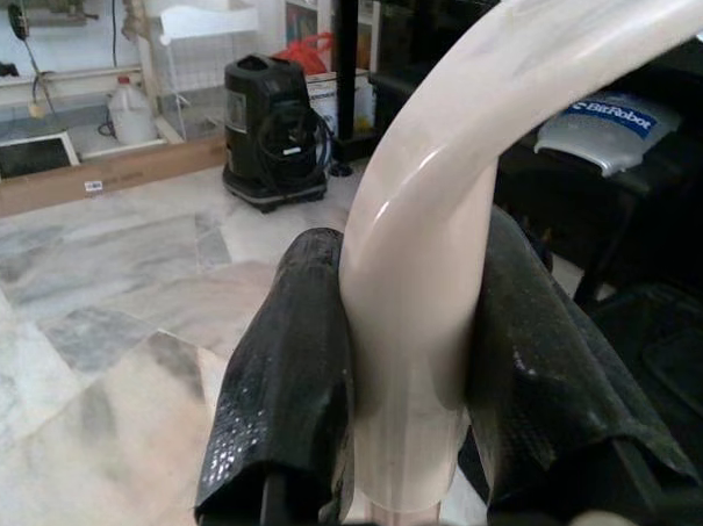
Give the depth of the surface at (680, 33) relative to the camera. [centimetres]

~6.5 cm

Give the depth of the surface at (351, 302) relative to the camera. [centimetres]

~6.5 cm

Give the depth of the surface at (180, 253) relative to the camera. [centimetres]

~122.9 cm

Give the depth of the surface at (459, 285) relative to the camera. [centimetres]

~6.3 cm

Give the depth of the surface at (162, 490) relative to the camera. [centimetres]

~76.3 cm

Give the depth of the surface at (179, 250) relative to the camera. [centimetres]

~124.2 cm

